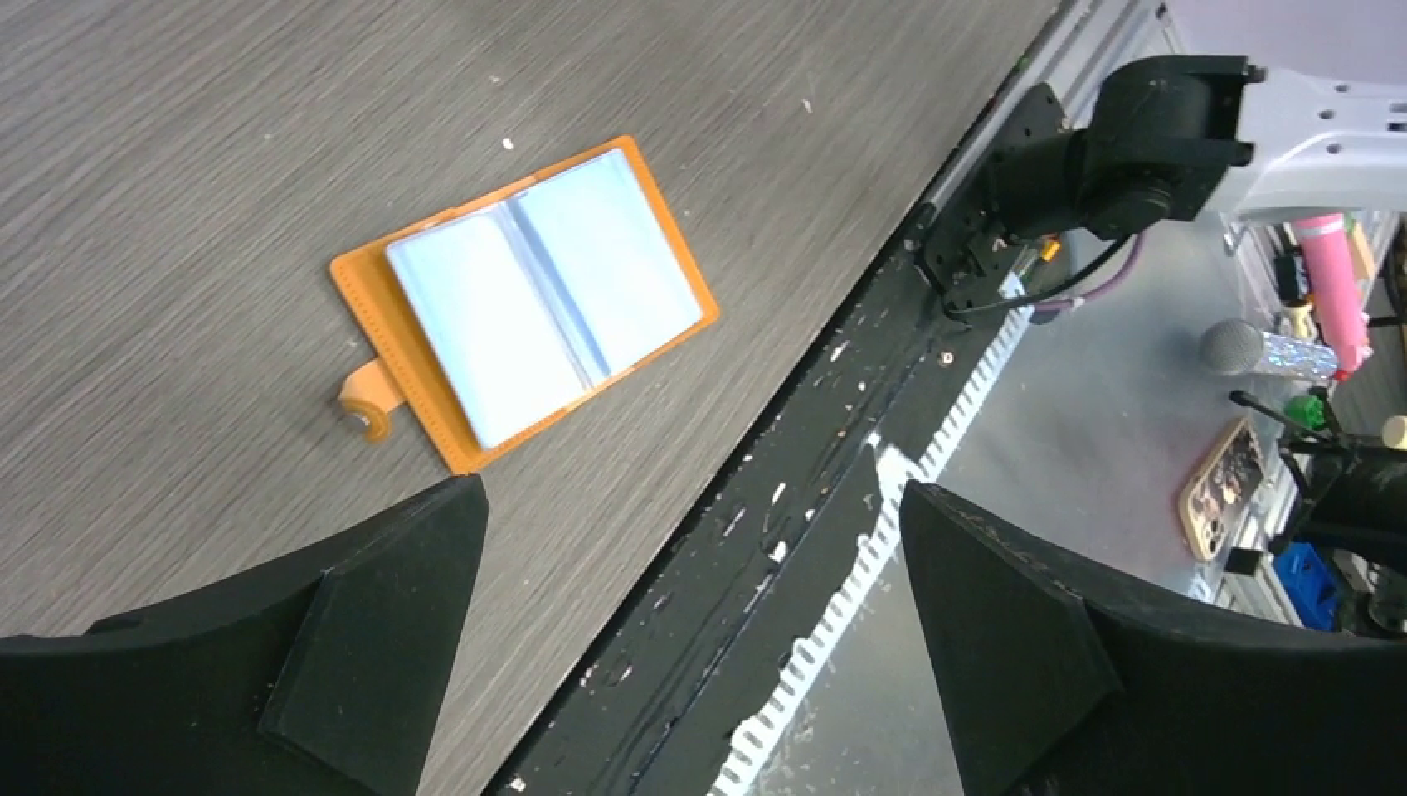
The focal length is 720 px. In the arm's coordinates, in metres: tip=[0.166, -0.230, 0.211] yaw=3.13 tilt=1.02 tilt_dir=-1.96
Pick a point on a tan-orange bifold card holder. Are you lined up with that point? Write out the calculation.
Tan-orange bifold card holder: at (397, 380)
Going straight down, the gripper lands at: (464, 459)
Error right in the picture ≈ -0.030 m
Error up in the picture ≈ 0.033 m
Picture right, in the arm's axes = (cos(yaw), sin(yaw)) = (cos(3.13), sin(3.13)) = (-1.000, 0.012)
Picture up, in the arm's axes = (-sin(yaw), cos(yaw)) = (-0.012, -1.000)
Move = error right × picture right + error up × picture up = -0.030 × (-1.000, 0.012) + 0.033 × (-0.012, -1.000) = (0.030, -0.033) m
Target = tip + move = (0.166, -0.230) + (0.030, -0.033) = (0.196, -0.263) m
Distance to move = √(0.030² + (-0.033)²) = 0.045 m
Lined up (within 0.02 m)? 0.045 ≥ 0.02, so no
